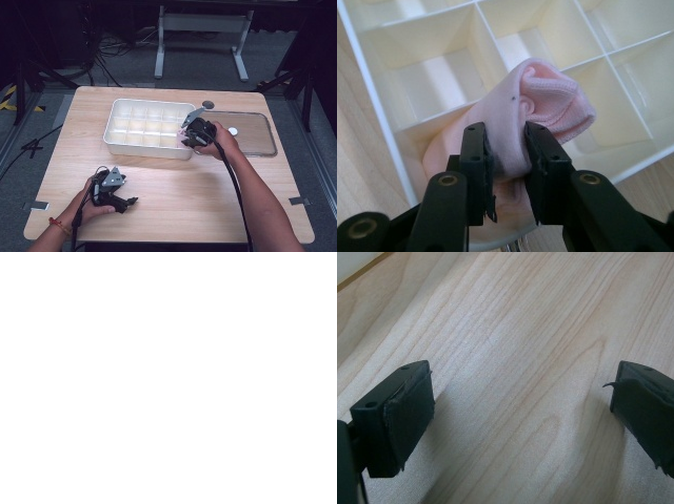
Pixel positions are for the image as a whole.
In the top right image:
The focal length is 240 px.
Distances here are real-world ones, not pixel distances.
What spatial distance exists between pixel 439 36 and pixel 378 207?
4.57 inches

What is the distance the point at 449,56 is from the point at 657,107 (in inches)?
6.59

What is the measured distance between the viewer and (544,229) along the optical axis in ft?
0.53

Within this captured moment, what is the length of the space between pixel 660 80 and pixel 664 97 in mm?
14

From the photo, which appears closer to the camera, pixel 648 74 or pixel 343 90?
pixel 343 90

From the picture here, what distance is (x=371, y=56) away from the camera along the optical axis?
110 mm

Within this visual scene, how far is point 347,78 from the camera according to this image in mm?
154

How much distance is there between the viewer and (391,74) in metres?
0.16

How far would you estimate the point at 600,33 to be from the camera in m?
0.21

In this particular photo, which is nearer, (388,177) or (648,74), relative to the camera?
(388,177)

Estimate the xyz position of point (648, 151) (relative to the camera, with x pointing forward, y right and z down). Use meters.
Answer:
(0.116, 0.066, 0.012)

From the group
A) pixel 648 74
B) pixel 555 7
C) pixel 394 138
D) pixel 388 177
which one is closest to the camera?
pixel 394 138

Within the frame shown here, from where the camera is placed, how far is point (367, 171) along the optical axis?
5.70 inches

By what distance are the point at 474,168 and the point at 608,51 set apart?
0.18 metres

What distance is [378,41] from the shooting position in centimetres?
12.8

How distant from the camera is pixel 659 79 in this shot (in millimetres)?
190

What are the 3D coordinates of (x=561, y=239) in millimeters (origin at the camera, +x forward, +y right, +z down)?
(166, 38, 78)
